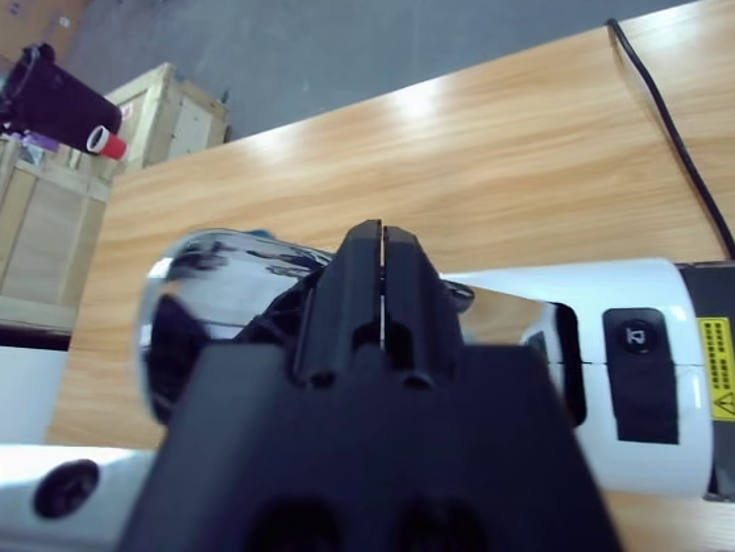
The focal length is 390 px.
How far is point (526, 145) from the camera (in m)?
0.43
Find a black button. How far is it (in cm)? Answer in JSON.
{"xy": [638, 333], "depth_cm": 14.7}
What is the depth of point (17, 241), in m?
0.89
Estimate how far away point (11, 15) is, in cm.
317.4
